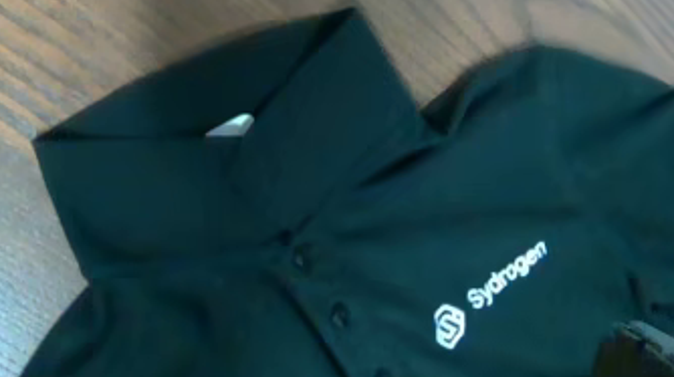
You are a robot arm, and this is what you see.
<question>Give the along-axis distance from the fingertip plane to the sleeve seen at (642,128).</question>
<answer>about 31.1 cm</answer>
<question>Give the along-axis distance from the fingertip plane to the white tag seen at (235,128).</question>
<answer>about 23.6 cm</answer>
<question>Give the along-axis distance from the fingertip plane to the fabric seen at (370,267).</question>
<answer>about 20.6 cm</answer>
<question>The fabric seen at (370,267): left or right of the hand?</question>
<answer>right</answer>
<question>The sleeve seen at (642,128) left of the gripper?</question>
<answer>no</answer>
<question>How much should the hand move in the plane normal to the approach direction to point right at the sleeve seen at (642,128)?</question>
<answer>right: 22.8 cm, down: 11.6 cm</answer>
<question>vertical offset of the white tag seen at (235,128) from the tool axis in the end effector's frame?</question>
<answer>down: 7.9 cm</answer>
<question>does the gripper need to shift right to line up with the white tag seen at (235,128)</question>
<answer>no</answer>
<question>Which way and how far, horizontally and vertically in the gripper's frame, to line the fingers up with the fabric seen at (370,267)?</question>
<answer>right: 4.1 cm, down: 14.5 cm</answer>
